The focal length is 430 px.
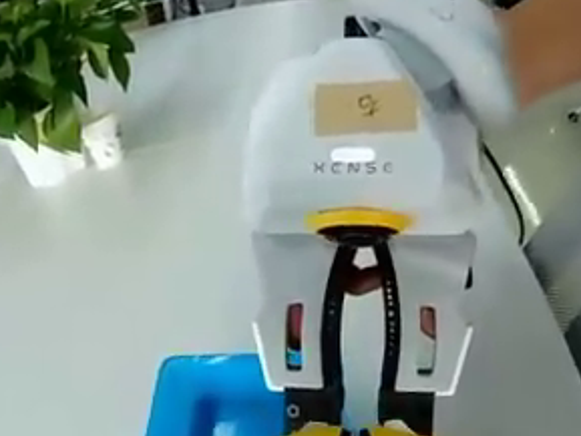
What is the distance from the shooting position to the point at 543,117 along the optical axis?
6.452ft

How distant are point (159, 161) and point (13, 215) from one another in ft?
0.85

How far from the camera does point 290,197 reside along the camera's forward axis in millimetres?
107

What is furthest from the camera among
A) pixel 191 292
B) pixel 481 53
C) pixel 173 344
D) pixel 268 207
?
pixel 191 292

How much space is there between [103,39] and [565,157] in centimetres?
191.9

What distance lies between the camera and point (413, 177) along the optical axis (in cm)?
9.5

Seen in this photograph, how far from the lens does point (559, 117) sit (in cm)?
194.7

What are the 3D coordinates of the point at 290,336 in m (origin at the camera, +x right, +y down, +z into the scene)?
(-0.001, 0.046, 0.159)

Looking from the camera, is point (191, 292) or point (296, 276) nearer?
point (296, 276)

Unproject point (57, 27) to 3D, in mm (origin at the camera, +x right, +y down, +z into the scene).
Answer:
(-312, -247, 451)

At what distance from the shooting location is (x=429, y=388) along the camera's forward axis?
0.14 m

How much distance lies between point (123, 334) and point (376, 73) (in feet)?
1.11

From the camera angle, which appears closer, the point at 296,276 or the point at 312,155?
the point at 312,155

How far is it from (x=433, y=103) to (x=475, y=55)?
0.058ft

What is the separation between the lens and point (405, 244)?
0.508 feet

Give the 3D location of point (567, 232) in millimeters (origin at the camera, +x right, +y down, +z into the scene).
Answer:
(248, 11, 321)

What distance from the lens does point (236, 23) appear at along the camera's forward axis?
1.29 metres

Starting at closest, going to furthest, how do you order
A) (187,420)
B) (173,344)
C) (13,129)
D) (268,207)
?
(268,207), (187,420), (173,344), (13,129)

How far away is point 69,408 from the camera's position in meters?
0.30

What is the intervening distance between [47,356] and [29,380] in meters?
0.03

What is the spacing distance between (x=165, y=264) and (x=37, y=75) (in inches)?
10.83

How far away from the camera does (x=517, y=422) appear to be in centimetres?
23.5

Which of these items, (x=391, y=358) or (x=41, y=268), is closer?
(x=391, y=358)
